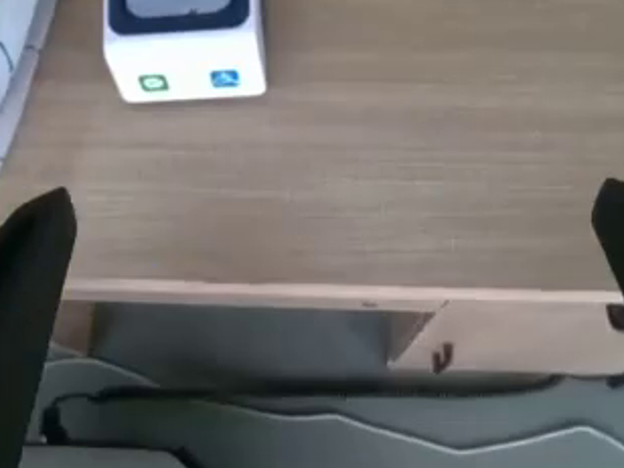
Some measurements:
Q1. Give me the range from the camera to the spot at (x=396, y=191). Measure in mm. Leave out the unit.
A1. 407

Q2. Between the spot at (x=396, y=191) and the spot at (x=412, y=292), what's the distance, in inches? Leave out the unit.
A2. 2.5

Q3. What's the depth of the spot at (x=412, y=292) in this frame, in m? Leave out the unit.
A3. 0.390

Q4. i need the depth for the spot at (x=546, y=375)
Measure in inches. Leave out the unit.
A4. 43.5

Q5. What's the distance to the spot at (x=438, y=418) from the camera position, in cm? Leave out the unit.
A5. 107.7

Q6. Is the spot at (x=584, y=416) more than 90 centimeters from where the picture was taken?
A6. yes

